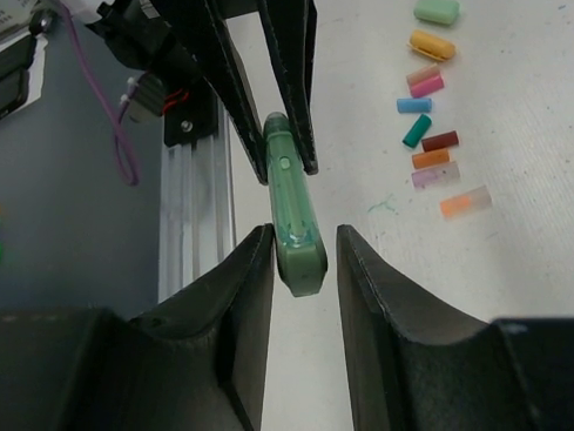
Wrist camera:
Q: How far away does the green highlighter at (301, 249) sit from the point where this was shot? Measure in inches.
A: Roughly 5.1 in from the viewpoint.
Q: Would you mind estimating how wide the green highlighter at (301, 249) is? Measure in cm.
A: I'd estimate 1.3 cm.
